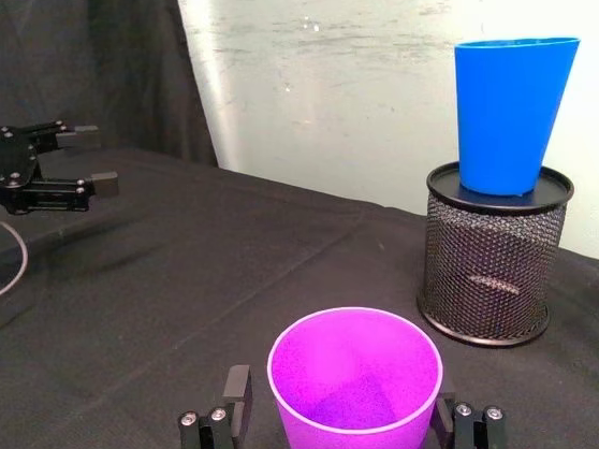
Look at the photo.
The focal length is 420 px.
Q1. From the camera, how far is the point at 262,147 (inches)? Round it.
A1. 40

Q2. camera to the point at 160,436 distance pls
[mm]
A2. 224

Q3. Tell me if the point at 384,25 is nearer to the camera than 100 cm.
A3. yep

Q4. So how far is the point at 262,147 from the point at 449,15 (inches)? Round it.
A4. 20

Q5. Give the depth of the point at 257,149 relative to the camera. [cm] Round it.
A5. 102

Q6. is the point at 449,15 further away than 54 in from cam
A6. nope

